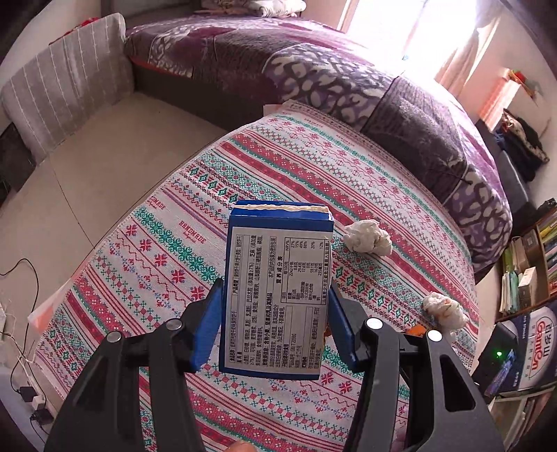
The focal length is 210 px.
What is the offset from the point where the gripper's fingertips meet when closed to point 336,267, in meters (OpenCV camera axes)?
(0.075, 0.011, 0.119)

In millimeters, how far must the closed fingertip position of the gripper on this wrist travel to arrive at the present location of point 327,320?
42

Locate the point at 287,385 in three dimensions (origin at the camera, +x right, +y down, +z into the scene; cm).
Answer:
(1.3, 16.0, 17.9)

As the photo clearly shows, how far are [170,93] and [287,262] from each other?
0.927m

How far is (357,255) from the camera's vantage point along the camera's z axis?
26.4 centimetres

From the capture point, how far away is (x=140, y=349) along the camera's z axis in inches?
2.44

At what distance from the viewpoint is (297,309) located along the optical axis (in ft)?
0.336

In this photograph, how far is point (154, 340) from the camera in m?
0.063

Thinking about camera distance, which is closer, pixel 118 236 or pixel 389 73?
pixel 118 236

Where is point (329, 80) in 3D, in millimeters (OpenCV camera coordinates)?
(125, -338, 386)

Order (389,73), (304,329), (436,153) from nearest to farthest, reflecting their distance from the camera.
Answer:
(304,329)
(436,153)
(389,73)

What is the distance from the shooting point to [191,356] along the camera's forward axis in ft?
0.210

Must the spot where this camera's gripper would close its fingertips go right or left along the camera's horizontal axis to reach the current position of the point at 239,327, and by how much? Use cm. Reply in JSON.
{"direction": "left", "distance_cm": 1.8}

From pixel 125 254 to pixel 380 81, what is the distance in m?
0.621

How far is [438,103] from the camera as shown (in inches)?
20.25

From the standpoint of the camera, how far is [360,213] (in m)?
0.285

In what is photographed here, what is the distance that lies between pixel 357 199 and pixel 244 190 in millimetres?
160

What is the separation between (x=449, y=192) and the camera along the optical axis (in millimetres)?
368

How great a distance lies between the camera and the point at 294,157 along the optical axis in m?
0.312

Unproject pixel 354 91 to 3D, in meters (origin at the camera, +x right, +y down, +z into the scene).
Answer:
(0.176, -0.306, 0.377)

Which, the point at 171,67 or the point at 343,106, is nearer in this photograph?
the point at 343,106

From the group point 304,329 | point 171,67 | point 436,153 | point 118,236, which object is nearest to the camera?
point 304,329

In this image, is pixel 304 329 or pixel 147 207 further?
pixel 147 207

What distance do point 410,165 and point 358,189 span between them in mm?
212

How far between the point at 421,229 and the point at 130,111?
3.726ft

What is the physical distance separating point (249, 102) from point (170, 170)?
12.40 inches

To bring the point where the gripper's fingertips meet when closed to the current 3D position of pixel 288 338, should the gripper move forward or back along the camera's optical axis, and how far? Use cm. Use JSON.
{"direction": "back", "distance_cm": 3.1}
